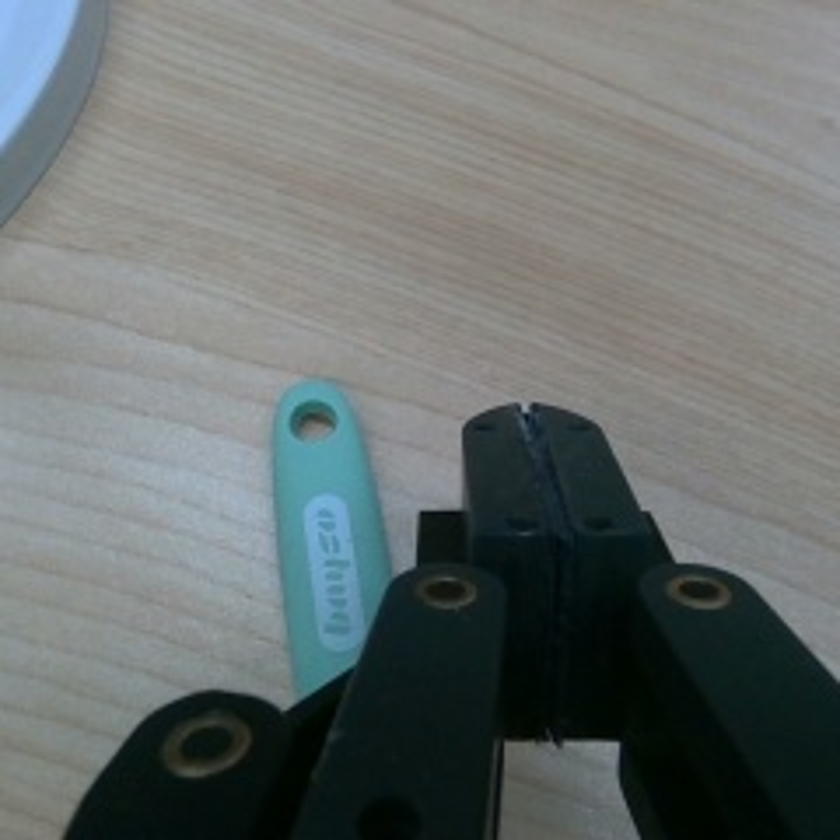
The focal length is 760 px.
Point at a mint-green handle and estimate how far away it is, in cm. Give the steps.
Position in the image: (330, 523)
Endpoints: (277, 541), (382, 530)
Apparent span = √((382 − 277)² + (541 − 530)²) = 106 px
True span ≈ 1.7 cm
Distance from the camera = focal length × true span / apparent span = 760 × 1.7 / 106 = 12.2 cm
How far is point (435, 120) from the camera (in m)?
0.166
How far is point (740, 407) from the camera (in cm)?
14.3
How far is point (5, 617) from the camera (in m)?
0.120
